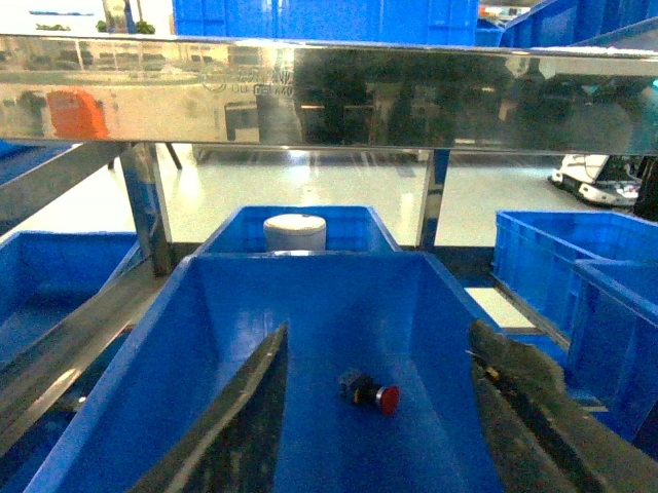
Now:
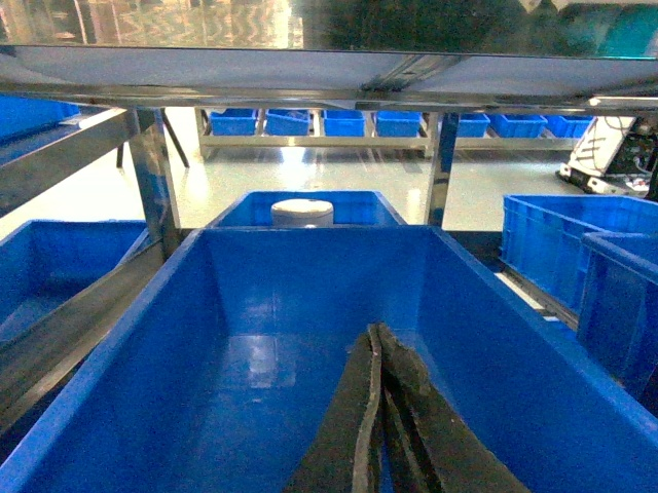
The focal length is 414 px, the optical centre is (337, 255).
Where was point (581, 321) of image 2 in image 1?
[572, 344]
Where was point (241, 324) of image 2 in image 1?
[231, 348]
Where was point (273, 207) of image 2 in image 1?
[266, 224]
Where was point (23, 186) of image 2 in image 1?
[11, 211]
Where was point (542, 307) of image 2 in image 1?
[533, 325]
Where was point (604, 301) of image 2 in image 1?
[593, 329]
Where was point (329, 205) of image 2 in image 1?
[322, 222]
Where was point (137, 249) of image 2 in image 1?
[128, 263]
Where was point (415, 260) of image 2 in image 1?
[408, 286]
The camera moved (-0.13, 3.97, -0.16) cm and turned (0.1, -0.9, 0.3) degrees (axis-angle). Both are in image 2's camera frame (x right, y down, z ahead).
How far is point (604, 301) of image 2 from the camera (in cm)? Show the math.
Match in image 1: (593, 329)
Lens distortion: small
Corrected for the turn = (593, 329) rotated by (-0.1, 0.9, -0.3) degrees = (603, 329)
Parallax in y = 329 - 301 = 28 px
Pixels from centre = 329 - 255 = 74 px
Depth = (focal length * move down - pixels from centre * move ahead) / parallax = (414 * 3.97 - 74 * (-0.16)) / 28 = (1643.58 - (-11.84)) / 28 = 1655.42 / 28 = 59.1 cm
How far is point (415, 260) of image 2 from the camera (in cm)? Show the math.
Match in image 1: (408, 286)
Lens distortion: small
Corrected for the turn = (408, 286) rotated by (-0.1, 0.9, -0.3) degrees = (415, 286)
Parallax in y = 286 - 260 = 26 px
Pixels from centre = 286 - 255 = 31 px
Depth = (focal length * move down - pixels from centre * move ahead) / parallax = (414 * 3.97 - 31 * (-0.16)) / 26 = (1643.58 - (-4.96)) / 26 = 1648.54 / 26 = 63.4 cm
